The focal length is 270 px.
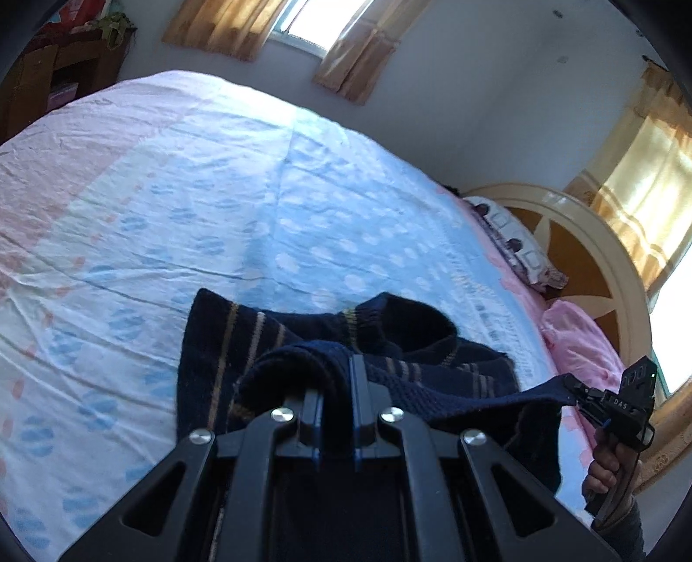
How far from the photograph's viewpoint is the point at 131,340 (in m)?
0.142

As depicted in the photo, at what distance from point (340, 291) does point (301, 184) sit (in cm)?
22.7

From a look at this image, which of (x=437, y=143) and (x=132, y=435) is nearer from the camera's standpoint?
(x=132, y=435)

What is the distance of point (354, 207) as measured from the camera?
47.6 centimetres

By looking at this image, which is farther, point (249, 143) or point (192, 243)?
point (249, 143)

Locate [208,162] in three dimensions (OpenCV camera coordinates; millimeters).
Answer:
(-201, -179, 332)

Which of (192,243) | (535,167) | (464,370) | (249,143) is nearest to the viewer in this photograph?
(192,243)

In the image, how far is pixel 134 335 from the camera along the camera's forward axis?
146 millimetres

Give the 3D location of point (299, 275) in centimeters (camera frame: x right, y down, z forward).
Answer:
(-4.9, -0.6, 28.2)

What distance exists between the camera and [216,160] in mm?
345

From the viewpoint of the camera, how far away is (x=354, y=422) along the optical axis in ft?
0.238

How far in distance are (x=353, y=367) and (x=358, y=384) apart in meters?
0.010

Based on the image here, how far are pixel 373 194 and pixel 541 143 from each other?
158.9cm

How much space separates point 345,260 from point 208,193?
0.198m

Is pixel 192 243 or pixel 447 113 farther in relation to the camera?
pixel 447 113

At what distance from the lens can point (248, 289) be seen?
0.762ft

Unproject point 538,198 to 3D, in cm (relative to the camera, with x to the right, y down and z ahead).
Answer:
(111.6, -49.6, 120.3)

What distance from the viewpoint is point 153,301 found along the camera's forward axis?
0.560 feet

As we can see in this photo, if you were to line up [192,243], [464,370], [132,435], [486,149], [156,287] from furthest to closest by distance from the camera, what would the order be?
[486,149], [464,370], [192,243], [156,287], [132,435]

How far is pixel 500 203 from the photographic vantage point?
1459 mm

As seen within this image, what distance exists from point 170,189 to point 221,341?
0.720ft

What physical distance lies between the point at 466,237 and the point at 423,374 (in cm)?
67.7

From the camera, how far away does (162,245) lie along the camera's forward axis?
20.7 cm
